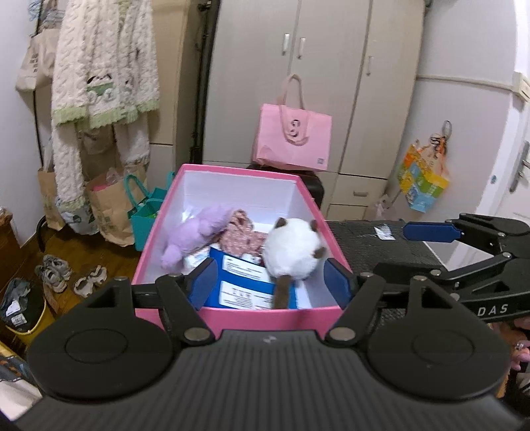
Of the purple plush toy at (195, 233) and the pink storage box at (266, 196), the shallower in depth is the purple plush toy.
